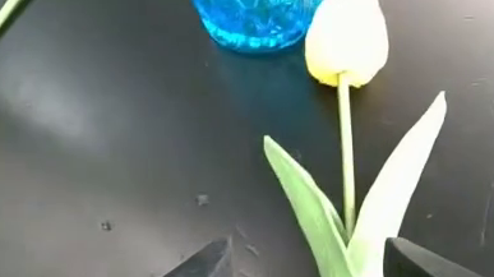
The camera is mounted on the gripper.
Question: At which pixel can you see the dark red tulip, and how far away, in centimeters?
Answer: Dark red tulip not found

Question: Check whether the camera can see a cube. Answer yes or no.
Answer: No

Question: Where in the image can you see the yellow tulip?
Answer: (347, 37)

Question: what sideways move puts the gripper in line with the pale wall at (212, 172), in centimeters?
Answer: No pale wall in this image

